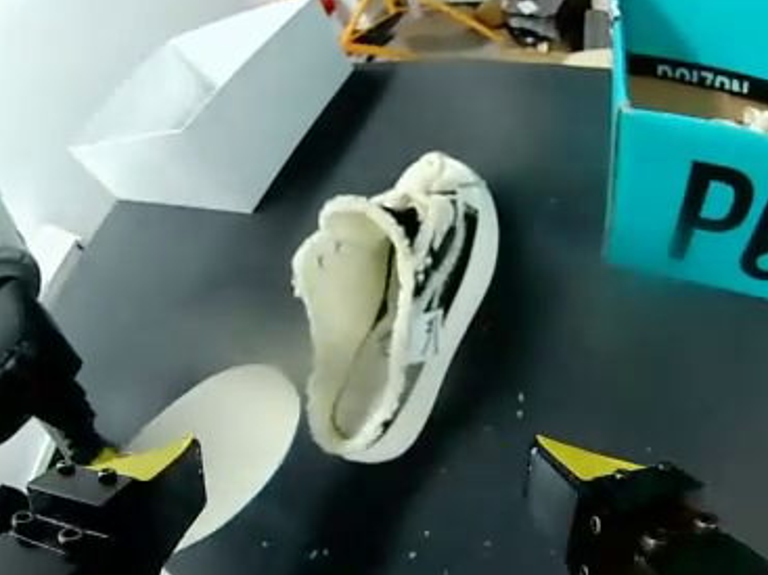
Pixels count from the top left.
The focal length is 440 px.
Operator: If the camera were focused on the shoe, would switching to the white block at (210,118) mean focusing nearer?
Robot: no
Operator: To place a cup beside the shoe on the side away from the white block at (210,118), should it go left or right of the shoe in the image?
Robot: right
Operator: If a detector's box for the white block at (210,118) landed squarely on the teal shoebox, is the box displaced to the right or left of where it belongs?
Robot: right
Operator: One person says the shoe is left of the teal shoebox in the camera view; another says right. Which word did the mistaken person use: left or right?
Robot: right
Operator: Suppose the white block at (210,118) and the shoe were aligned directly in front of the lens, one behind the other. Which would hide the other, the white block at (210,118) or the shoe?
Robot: the shoe
